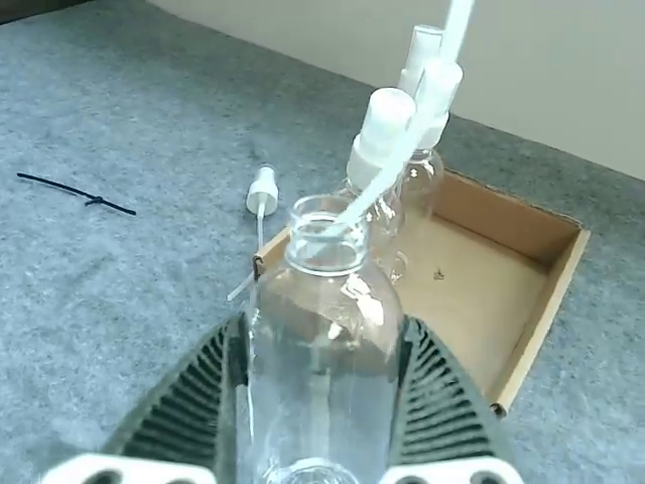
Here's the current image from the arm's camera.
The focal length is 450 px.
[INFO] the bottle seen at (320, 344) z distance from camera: 105 mm
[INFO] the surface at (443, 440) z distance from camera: 85 mm
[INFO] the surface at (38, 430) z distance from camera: 219 mm
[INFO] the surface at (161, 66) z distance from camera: 507 mm
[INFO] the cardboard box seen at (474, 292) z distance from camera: 301 mm
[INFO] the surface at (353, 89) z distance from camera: 501 mm
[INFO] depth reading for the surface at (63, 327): 261 mm
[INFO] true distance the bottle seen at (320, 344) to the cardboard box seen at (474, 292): 218 mm
